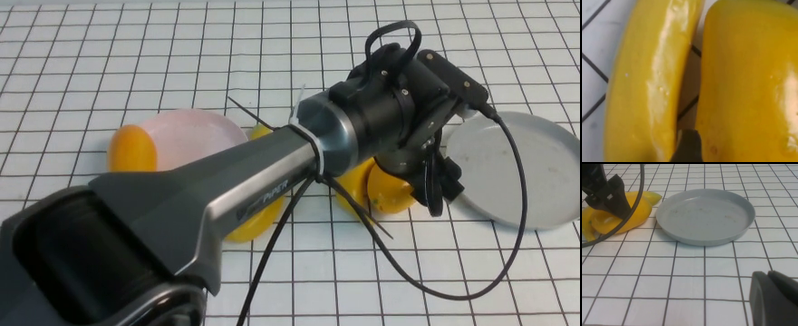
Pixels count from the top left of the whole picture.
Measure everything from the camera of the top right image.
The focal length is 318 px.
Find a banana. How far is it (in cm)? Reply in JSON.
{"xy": [649, 88], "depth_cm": 14.2}
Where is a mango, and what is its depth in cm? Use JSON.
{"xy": [763, 115], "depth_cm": 10.6}
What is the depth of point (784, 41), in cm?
11.1
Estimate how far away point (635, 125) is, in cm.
14.2
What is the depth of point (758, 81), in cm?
10.9
